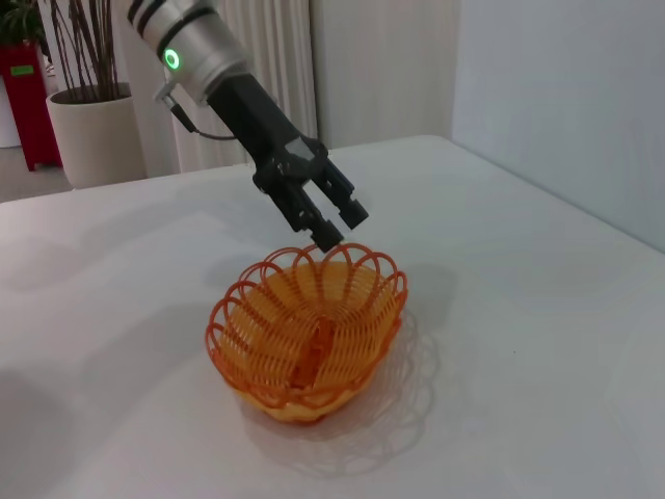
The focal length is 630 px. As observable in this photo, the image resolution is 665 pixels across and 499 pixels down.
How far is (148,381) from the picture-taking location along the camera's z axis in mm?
425

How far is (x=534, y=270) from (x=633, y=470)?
0.215 meters

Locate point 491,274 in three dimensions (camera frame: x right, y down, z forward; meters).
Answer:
(0.128, 0.021, 0.527)

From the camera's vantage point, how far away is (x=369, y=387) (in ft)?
1.339

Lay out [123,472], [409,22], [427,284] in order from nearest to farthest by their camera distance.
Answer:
[123,472] < [427,284] < [409,22]

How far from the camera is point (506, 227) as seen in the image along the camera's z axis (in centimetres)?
60.7

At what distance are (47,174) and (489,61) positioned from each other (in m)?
2.030

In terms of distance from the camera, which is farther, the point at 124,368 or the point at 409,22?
the point at 409,22

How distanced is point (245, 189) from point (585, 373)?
44.5 centimetres

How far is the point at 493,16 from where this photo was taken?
0.729m

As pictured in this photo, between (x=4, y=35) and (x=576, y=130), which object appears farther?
(x=4, y=35)

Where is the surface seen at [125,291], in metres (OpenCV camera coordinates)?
(-0.180, 0.035, 0.534)

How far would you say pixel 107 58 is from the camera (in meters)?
1.786

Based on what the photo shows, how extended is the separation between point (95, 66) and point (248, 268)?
4.903 ft

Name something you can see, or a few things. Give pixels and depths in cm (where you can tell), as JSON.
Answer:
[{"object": "basket", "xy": [310, 333]}, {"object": "potted plant", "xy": [99, 125], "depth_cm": 177.3}]

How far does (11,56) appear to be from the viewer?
2.203 m

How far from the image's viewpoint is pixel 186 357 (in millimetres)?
447

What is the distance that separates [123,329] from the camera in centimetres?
48.3
